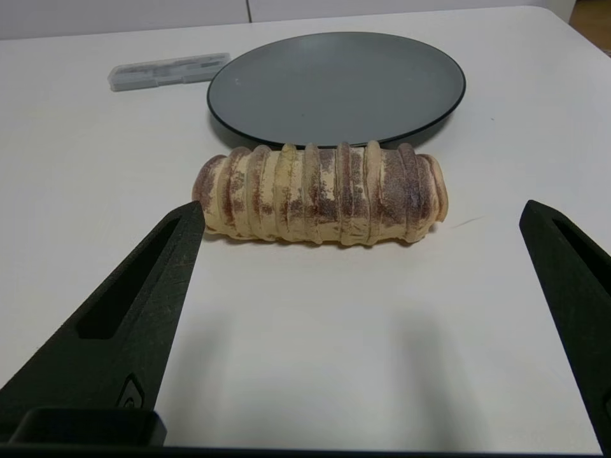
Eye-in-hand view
Prompt: For this image, determine the depth of the ridged bread loaf seen at x=322, y=192.
Options: 235 mm | 110 mm
Response: 235 mm

Prompt: Point x=274, y=285 vs point x=381, y=24: is the first one nearer the camera?
Options: No | Yes
Response: Yes

Prompt: In this picture, how far from the camera is point x=238, y=61?
Options: 415 mm | 234 mm
Response: 415 mm

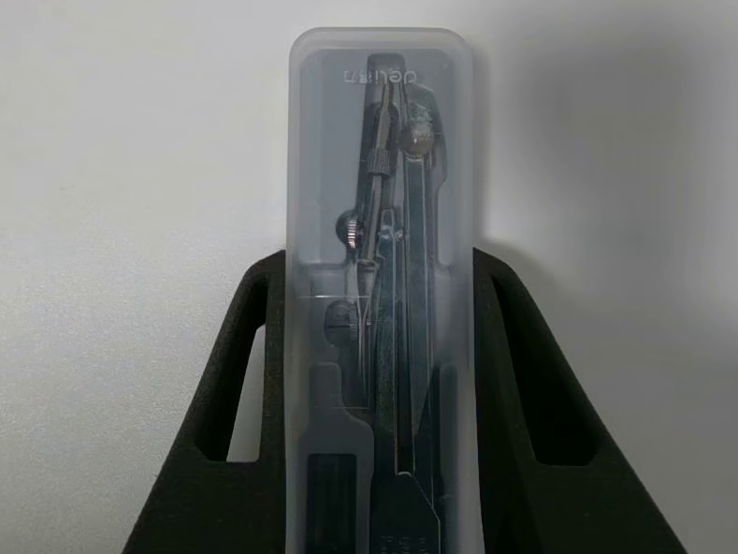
Prompt: For this image, determine the depth of point x=603, y=395.
Options: 75 mm | 305 mm | 152 mm | 37 mm
Response: 152 mm

Prompt: In this picture, how far from the camera is point x=210, y=226?
Options: 83 mm | 148 mm
Response: 148 mm

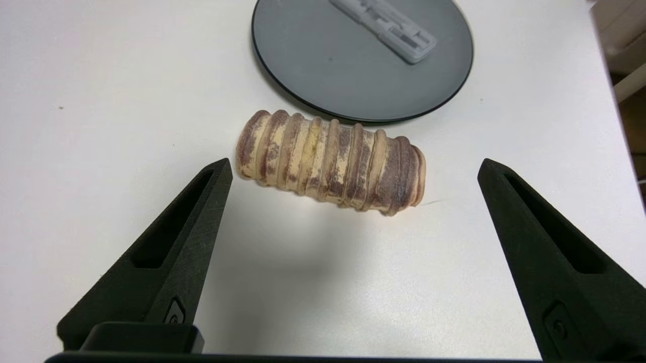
Prompt: For this image, determine the depth of the case seen at x=384, y=27.
Options: 340 mm | 1606 mm | 3493 mm | 739 mm
Response: 340 mm

Prompt: In this picture, how far from the camera is the plate seen at x=328, y=65?
Options: 328 mm | 165 mm
Response: 328 mm

